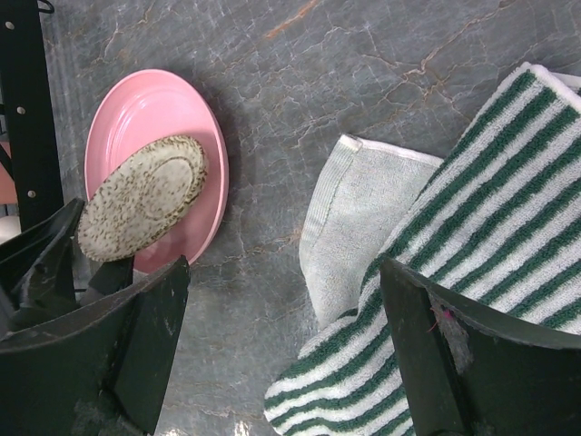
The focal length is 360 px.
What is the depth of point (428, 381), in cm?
10.0
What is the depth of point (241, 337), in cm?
34.1
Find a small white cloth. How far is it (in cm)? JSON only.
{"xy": [372, 181], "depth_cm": 25.5}
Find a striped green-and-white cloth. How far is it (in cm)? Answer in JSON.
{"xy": [491, 229], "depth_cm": 21.5}
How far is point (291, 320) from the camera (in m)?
0.311
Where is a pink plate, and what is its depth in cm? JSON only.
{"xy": [152, 104], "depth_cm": 35.9}
